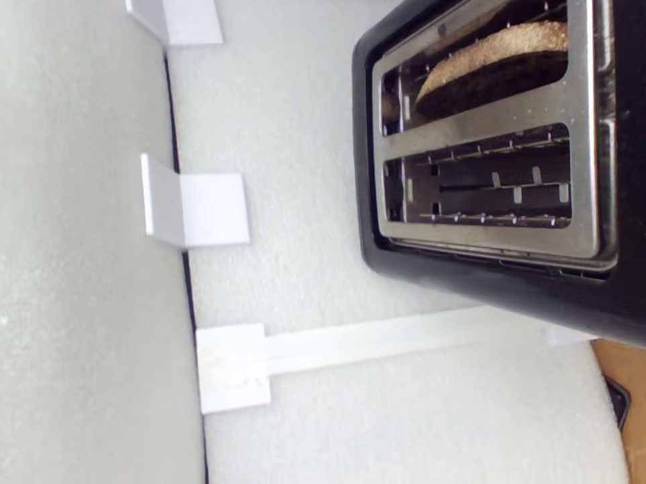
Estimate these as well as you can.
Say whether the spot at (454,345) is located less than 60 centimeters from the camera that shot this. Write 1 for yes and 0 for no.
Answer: 1
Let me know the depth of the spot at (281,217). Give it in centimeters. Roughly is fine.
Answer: That's 49 centimeters.
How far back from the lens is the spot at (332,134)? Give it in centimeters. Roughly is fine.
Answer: I'd say 53 centimeters.
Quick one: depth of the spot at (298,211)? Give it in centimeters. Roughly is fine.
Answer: Somewhere near 50 centimeters.
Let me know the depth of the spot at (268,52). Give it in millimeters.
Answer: Its depth is about 534 millimeters.
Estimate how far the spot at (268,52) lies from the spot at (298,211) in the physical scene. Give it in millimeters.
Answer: Somewhere around 175 millimeters.
